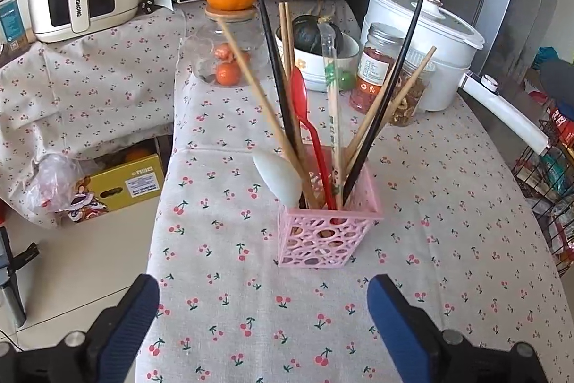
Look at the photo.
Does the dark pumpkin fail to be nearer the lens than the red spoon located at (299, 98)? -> yes
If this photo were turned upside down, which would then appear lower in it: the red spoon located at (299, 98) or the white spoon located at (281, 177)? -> the red spoon
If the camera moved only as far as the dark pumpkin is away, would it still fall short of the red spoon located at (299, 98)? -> no
